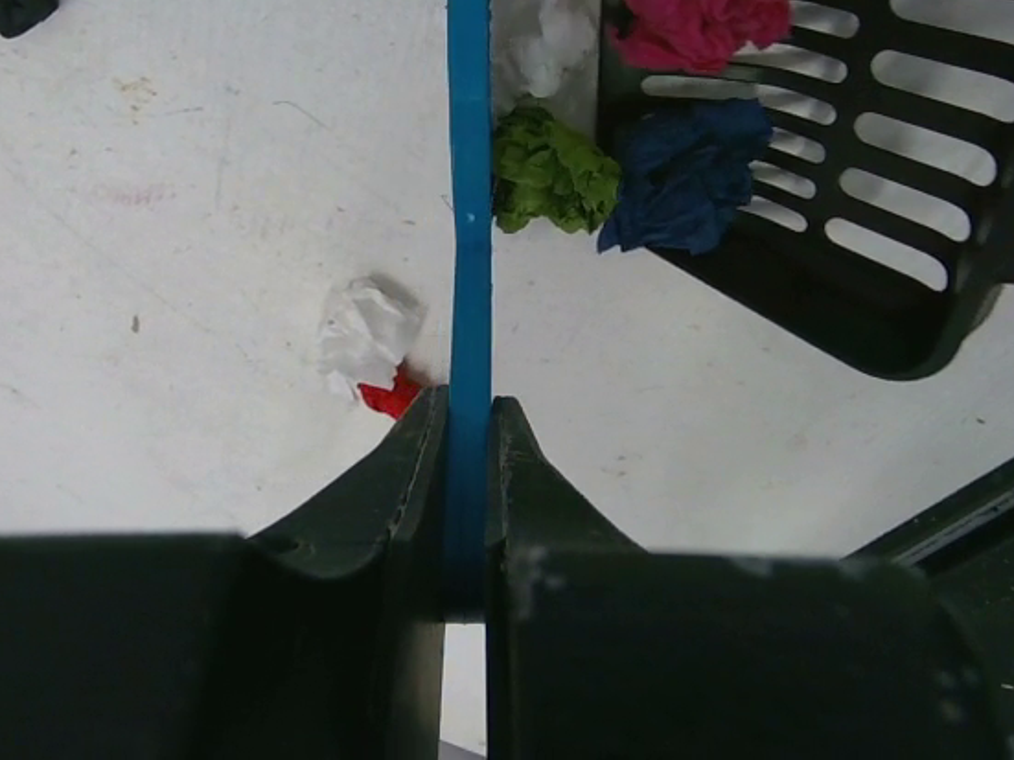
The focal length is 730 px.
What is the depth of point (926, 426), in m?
0.271
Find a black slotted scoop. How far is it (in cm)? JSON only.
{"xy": [919, 188], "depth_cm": 17.6}
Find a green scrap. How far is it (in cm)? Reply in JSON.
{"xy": [551, 172], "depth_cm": 20.1}
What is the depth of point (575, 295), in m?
0.267
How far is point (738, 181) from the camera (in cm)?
20.4
